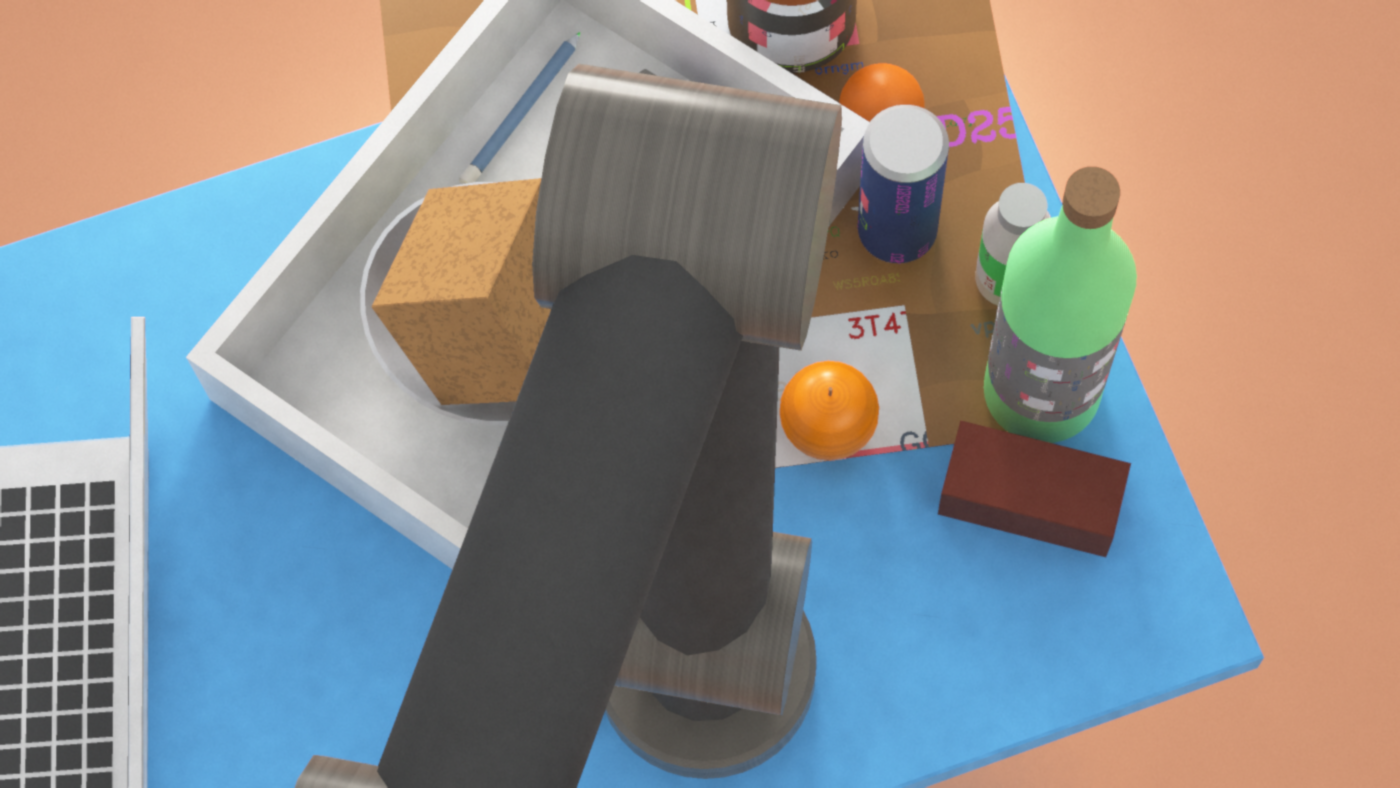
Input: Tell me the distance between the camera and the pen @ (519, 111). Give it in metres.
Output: 1.82
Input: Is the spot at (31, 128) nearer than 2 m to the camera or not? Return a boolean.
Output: False
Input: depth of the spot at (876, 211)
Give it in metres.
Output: 1.72
